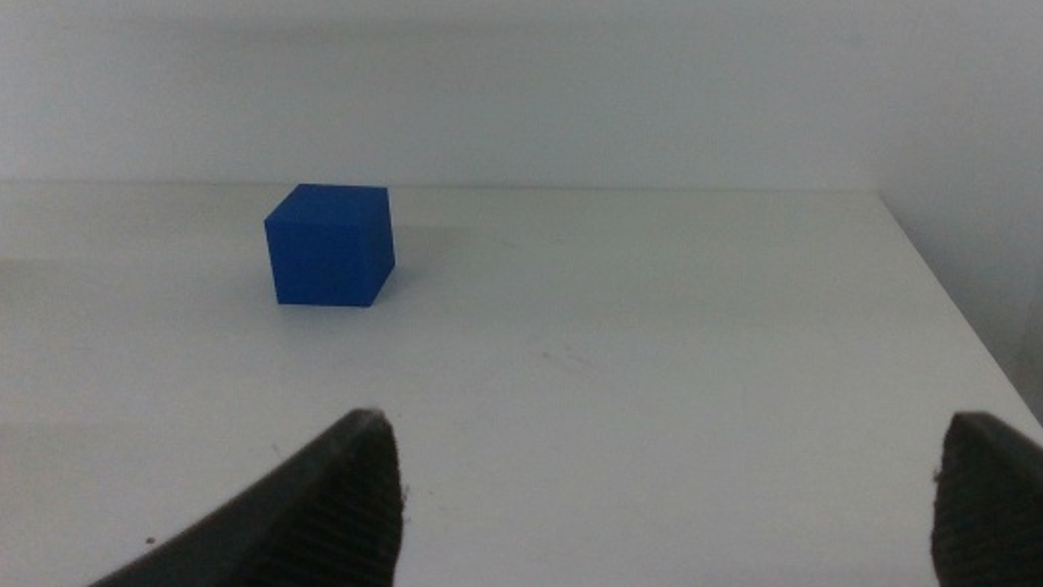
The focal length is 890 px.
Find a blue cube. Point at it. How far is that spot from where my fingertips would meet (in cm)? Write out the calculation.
Where the fingertips would meet: at (668, 476), depth ≈ 11.9 cm
Blue cube: at (330, 230), depth ≈ 47.6 cm
Ahead = object depth − fingertip depth = 47.6 − 11.9 = 35.7 cm
Right of the fingertips ≈ -15.8 cm
Down from the fingertips ≈ -3.5 cm
Total distance = √(ahead² + right² + down²) = √(35.7² + (-15.8)² + (-3.5)²) = 39.2 cm
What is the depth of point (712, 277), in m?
0.539
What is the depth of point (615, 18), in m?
0.611
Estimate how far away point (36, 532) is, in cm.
33.8
